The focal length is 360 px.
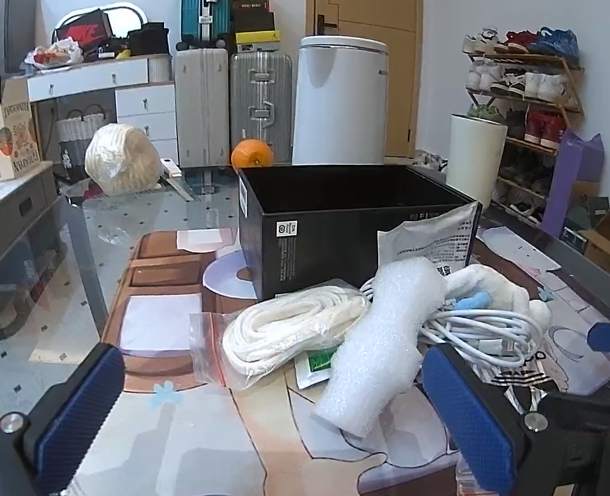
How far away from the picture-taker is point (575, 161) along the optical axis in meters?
1.125

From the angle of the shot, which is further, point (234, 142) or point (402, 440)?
point (234, 142)

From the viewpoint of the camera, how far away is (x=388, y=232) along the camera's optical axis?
0.709 ft

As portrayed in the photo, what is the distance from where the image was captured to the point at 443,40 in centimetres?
210.8

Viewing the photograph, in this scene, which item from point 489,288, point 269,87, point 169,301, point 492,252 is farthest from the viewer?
point 269,87

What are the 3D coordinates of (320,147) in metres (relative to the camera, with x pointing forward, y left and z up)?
(0.494, -0.023, 0.143)

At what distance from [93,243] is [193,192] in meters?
0.174

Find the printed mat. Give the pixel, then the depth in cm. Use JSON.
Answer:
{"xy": [184, 442], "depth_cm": 14.4}

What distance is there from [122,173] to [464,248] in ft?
1.375

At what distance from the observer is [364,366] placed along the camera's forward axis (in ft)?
0.495

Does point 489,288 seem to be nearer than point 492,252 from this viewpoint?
Yes

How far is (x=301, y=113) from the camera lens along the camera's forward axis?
1.623 ft

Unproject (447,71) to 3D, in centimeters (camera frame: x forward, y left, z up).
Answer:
(216.2, -103.3, 123.2)

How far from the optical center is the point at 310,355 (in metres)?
0.190

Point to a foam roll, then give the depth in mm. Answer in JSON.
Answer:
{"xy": [378, 355], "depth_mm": 153}

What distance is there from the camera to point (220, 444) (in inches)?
5.80

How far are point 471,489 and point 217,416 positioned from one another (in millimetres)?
131

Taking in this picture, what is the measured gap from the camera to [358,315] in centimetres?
19.5

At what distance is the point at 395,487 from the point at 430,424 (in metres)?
0.044
